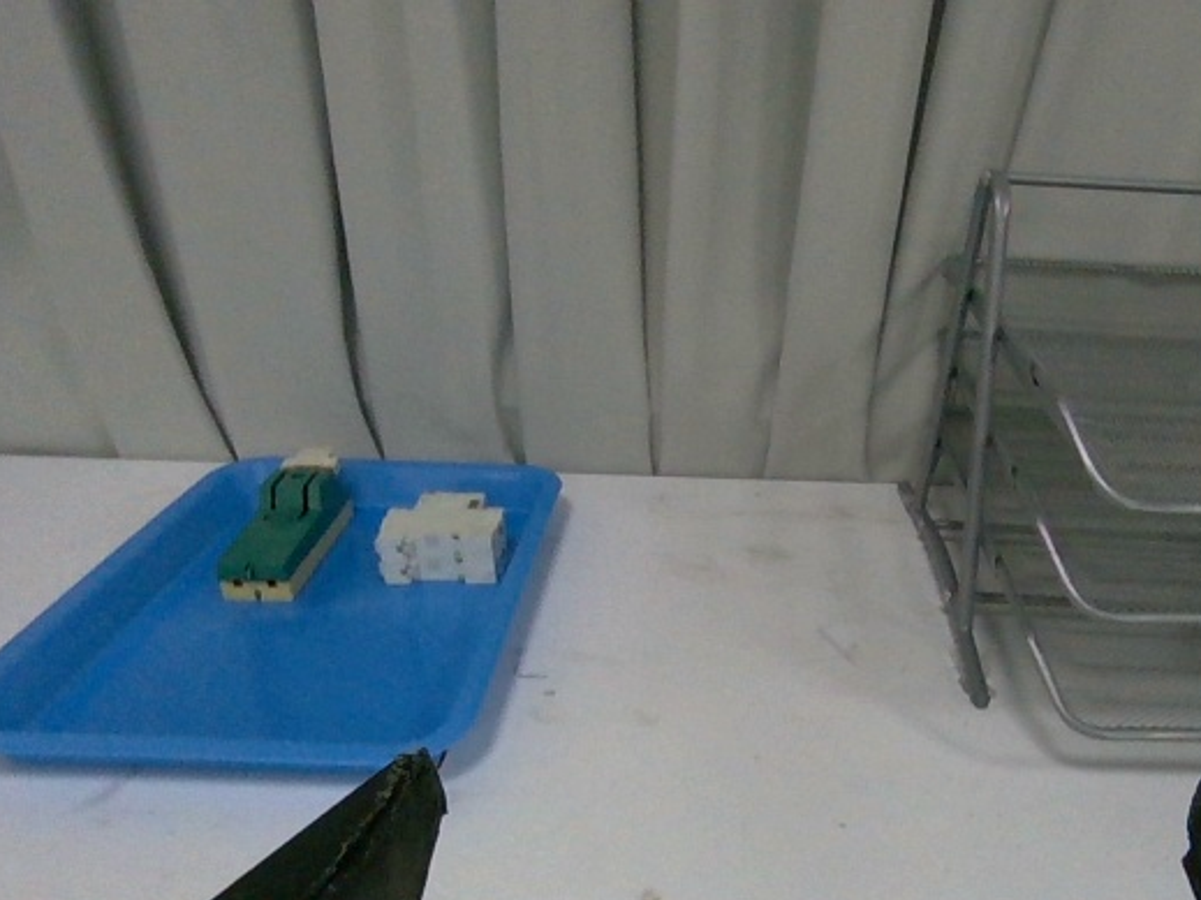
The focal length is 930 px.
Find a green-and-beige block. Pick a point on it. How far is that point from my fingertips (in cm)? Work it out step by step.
Where the fingertips would meet: at (797, 763), depth: about 10.2 cm
Green-and-beige block: at (281, 535), depth: about 60.9 cm
Ahead = object depth - fingertip depth = 60.9 - 10.2 = 50.7 cm
Right of the fingertips: about -29.7 cm
Down from the fingertips: about -4.3 cm
Distance = sqrt(ahead^2 + right^2 + down^2) = sqrt(50.7^2 + (-29.7)^2 + (-4.3)^2) = 58.9 cm
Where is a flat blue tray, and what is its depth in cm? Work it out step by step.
Position in the image: (186, 674)
Edges: (46, 610), (520, 619)
Apparent size = sqrt((520 - 46)^2 + (619 - 610)^2) = 474 px
Physical size: about 27.3 cm
Depth = focal length * physical size / apparent size = 930 * 27.3 / 474 = 53.6 cm
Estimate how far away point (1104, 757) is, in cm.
49.1
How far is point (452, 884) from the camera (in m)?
0.408
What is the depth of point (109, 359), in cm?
68.7
